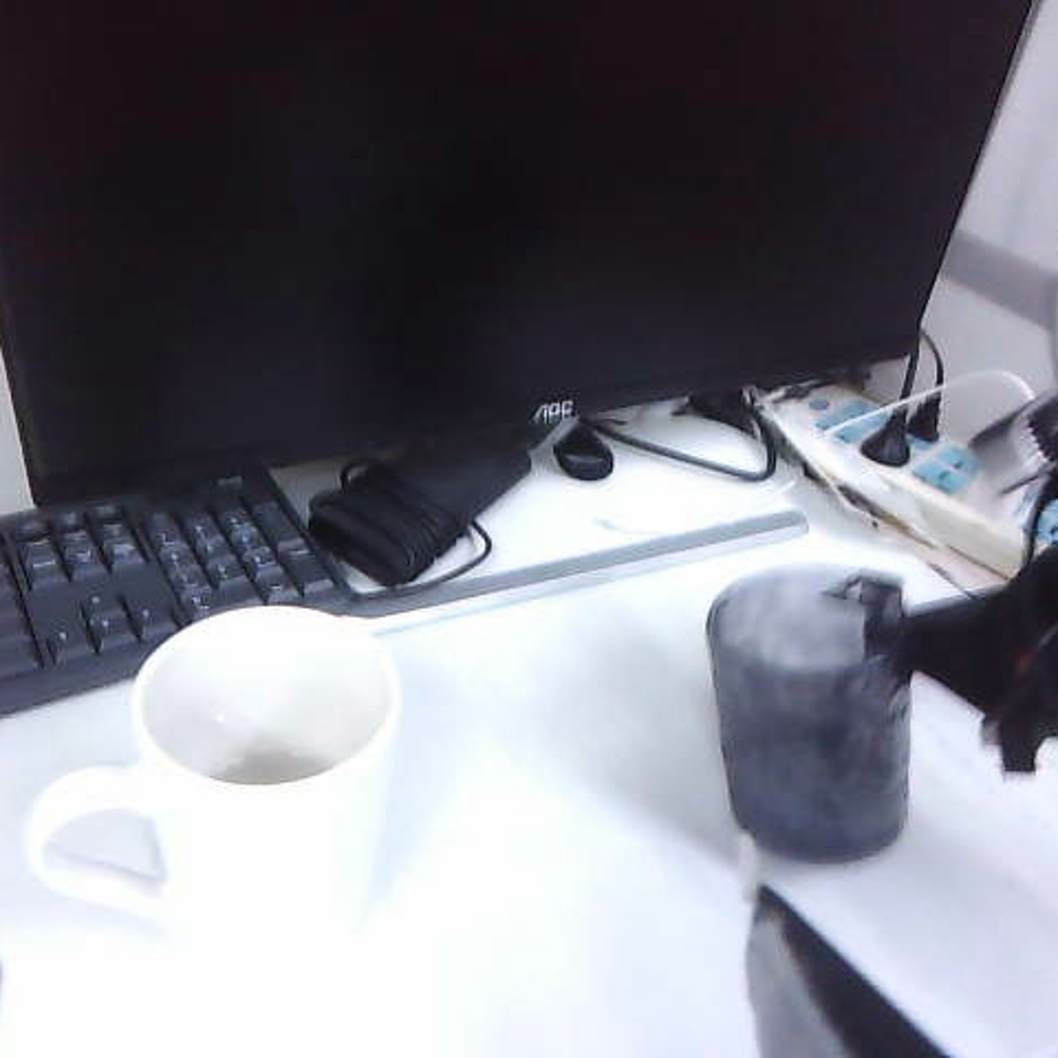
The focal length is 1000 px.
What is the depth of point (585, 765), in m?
0.467
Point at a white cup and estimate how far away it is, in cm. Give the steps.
Pixel: (265, 710)
Endpoints: (183, 926), (249, 609)
Size in pixels = sqrt((249 - 183)^2 + (926 - 609)^2) = 324 px
True size ≈ 11.3 cm
Distance = focal length * true size / size in pixels = 1000 * 11.3 / 324 = 34.9 cm
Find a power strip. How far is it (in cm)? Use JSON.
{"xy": [935, 494], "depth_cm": 72.8}
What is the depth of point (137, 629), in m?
0.479
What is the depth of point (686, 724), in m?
0.495
